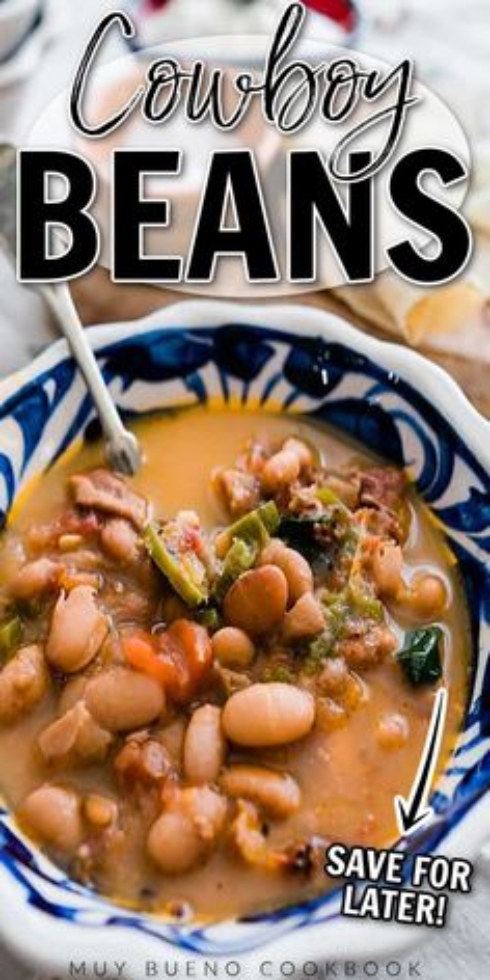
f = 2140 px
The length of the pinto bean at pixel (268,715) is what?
0.016 metres

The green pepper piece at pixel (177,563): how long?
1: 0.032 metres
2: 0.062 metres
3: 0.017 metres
3: 0.017 metres

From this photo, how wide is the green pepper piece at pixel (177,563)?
0.007 metres

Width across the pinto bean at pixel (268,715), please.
0.010 metres

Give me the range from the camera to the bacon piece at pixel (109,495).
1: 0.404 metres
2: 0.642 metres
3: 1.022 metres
1: 0.404 metres

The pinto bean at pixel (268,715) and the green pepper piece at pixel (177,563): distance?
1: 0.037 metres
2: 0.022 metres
1: 0.037 metres

